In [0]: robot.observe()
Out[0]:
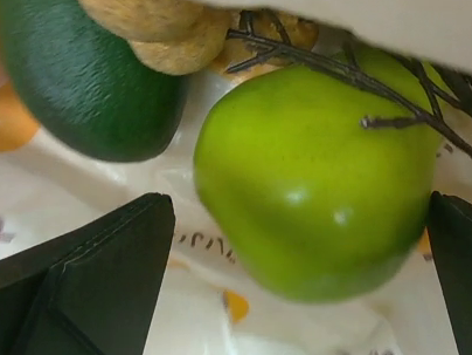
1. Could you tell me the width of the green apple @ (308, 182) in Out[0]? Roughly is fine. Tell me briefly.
Probably around 0.07 m.
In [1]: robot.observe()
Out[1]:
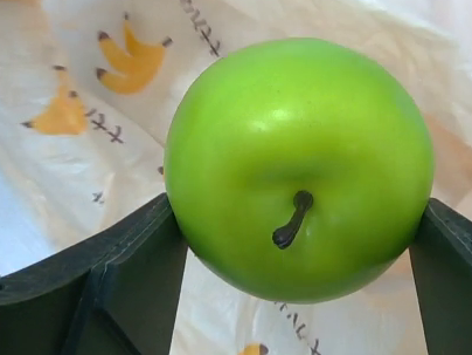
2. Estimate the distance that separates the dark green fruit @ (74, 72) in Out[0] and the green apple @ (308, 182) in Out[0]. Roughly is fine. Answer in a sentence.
I'd say 0.08 m.
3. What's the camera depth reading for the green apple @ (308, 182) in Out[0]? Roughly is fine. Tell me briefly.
Maybe 0.12 m.
